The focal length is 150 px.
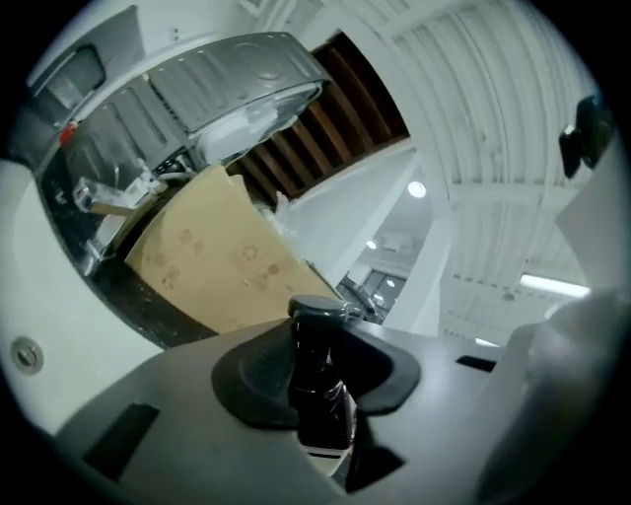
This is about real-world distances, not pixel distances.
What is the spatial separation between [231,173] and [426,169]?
7.587 feet

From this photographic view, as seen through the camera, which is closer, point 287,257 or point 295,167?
point 287,257

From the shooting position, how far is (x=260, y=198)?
2.017 m

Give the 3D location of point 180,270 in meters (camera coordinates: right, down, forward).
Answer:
(-0.252, 0.043, 0.227)

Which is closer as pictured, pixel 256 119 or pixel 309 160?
pixel 256 119

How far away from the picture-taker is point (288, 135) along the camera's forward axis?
4.781 feet

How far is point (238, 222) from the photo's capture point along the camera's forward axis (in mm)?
260

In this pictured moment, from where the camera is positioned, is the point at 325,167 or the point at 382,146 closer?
the point at 382,146

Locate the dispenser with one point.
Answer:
(321, 409)

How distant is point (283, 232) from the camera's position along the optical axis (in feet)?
1.428

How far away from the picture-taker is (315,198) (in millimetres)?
1750

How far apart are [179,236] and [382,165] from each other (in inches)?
66.41

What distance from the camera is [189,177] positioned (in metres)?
0.521

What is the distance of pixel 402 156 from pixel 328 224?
1.075 metres

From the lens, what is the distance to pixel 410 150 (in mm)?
1195

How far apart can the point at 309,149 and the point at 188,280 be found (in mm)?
1712

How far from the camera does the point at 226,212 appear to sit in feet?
0.814

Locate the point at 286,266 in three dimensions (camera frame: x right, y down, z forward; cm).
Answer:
(-5.7, 4.0, 31.4)
